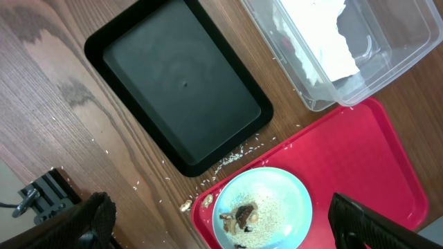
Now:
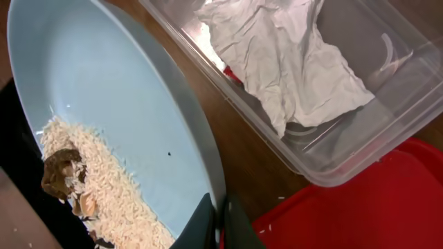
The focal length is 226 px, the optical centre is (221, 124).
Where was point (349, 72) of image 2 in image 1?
[348, 54]
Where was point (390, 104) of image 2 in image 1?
[364, 76]
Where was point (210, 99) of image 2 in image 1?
[263, 57]
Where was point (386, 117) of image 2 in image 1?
[361, 84]
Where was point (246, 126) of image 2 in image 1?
[283, 79]
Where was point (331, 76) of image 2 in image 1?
[339, 55]
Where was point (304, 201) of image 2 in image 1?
[311, 128]
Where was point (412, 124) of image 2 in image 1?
[372, 89]
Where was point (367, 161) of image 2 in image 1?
[366, 96]
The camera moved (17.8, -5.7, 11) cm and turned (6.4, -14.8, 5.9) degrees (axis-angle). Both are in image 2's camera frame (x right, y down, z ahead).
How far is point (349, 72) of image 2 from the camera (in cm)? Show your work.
Same point in image 1: (348, 54)
Lens distortion: small
Corrected for the turn = (348, 54) rotated by (-6.4, 14.8, -5.9) degrees = (425, 52)
Parallax in x = 425 - 349 = 76 px
Pixels from centre = 425 - 221 = 204 px
Depth = (focal length * move right - pixels from centre * move ahead) / parallax = (226 * 17.8 - 204 * 11) / 76 = (4022.8 - 2244) / 76 = 1778.8 / 76 = 23.4 cm
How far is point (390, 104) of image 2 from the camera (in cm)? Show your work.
Same point in image 1: (364, 76)
Lens distortion: small
Corrected for the turn = (364, 76) rotated by (-6.4, 14.8, -5.9) degrees = (453, 73)
Parallax in x = 453 - 390 = 63 px
Pixels from centre = 453 - 221 = 232 px
Depth = (focal length * move right - pixels from centre * move ahead) / parallax = (226 * 17.8 - 232 * 11) / 63 = (4022.8 - 2552) / 63 = 1470.8 / 63 = 23.3 cm
